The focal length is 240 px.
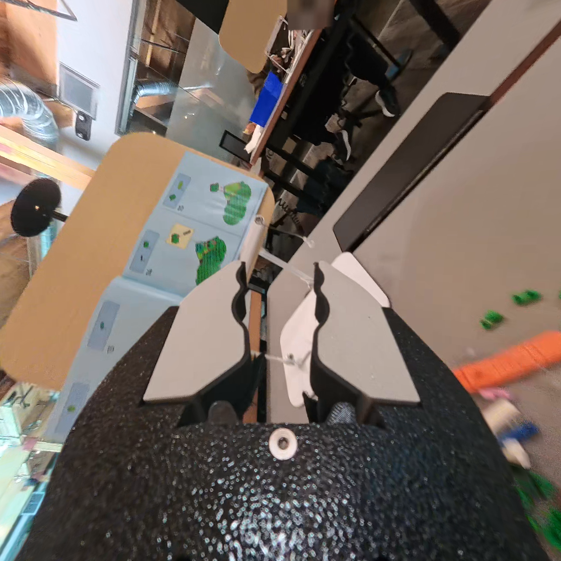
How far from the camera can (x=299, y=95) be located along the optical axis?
1309mm

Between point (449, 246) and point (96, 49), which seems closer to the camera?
point (449, 246)

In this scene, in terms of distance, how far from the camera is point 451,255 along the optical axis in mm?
241

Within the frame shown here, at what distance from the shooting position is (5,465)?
177.13 inches

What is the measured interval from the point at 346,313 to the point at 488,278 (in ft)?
0.634

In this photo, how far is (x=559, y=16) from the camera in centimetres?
23.8

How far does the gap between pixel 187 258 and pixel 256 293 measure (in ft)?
1.181

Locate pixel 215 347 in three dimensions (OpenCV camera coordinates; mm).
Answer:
(-21, 21, 76)

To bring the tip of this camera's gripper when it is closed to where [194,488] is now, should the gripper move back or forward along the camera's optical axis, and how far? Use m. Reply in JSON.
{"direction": "back", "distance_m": 0.101}

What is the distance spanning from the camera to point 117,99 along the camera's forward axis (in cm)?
294.8

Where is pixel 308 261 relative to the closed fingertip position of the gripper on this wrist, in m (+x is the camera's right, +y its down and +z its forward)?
(0.061, -0.032, 0.375)

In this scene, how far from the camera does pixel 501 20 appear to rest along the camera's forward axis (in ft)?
0.992

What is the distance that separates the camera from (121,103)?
9.816ft

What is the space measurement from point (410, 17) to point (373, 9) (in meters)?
0.637

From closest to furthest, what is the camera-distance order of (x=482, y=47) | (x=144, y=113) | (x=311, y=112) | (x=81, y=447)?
(x=81, y=447) → (x=482, y=47) → (x=311, y=112) → (x=144, y=113)

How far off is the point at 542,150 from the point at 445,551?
307 millimetres

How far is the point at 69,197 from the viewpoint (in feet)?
11.896

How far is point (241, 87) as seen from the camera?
296.3 centimetres

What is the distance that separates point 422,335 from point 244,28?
1523 mm

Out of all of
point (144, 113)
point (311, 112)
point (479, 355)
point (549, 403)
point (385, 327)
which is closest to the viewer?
point (385, 327)

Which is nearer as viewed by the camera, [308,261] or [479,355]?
[479,355]

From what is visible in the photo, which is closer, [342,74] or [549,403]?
[549,403]

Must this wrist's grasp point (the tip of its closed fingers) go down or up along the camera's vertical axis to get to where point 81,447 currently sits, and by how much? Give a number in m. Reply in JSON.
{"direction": "down", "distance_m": 0.046}

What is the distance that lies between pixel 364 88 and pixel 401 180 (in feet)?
8.649

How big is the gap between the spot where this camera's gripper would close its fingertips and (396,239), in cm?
23.7

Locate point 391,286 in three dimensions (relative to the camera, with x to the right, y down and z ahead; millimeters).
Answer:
(138, 7, 293)

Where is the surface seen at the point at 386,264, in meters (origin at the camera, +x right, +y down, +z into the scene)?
(0.141, -0.021, 0.313)
